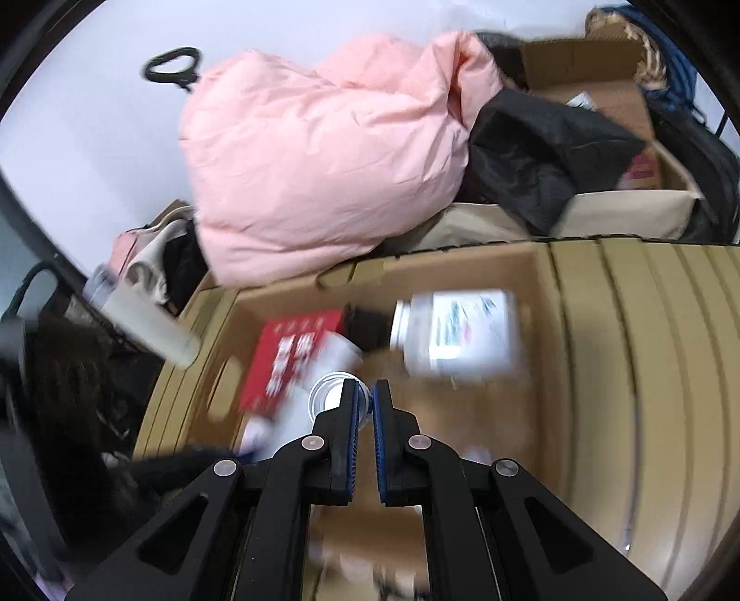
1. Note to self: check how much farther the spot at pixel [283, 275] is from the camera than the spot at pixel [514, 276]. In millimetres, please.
163
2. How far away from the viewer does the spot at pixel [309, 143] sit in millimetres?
237
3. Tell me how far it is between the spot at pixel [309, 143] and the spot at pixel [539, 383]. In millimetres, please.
290
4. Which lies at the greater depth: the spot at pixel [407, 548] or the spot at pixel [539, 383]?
spot at pixel [539, 383]
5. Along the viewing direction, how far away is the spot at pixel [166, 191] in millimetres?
938
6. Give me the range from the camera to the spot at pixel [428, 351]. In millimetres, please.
193
